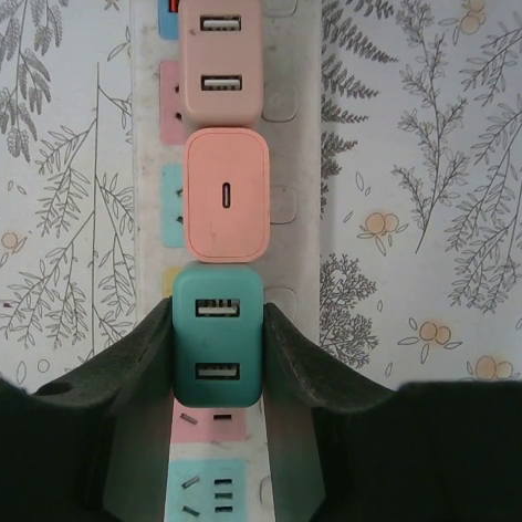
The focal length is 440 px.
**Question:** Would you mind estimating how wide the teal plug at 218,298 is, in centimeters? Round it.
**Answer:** 2 cm

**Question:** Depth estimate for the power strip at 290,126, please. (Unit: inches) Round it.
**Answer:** 7 in

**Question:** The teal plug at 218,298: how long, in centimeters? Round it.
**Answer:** 4 cm

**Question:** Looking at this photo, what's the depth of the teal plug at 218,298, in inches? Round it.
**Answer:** 5 in

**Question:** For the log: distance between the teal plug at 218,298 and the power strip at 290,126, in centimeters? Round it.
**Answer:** 9 cm

